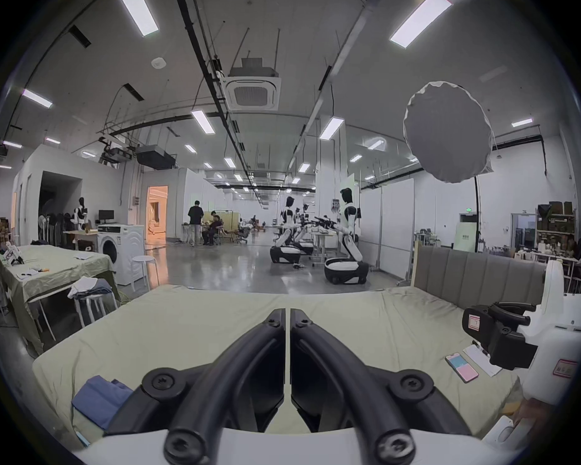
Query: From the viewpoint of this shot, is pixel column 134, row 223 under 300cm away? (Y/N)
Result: N
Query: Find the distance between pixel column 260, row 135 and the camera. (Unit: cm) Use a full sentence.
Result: In this image, the depth of pixel column 260, row 135 is roughly 752cm.
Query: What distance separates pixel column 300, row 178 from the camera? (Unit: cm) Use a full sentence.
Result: Pixel column 300, row 178 has a depth from the camera of 859cm.
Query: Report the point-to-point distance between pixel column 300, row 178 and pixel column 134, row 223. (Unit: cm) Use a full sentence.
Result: The straight-line distance between pixel column 300, row 178 and pixel column 134, row 223 is 802cm.
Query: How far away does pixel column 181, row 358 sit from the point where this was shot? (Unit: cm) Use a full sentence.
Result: From the viewpoint of this photo, pixel column 181, row 358 is 43cm away.
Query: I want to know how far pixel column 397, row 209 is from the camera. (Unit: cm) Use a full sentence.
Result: The range from the camera to pixel column 397, row 209 is 299cm.
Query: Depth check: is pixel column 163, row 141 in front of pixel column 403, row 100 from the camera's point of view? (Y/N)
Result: N
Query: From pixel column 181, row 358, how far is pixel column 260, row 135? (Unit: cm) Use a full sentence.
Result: Between pixel column 181, row 358 and pixel column 260, row 135, the distance is 871cm.
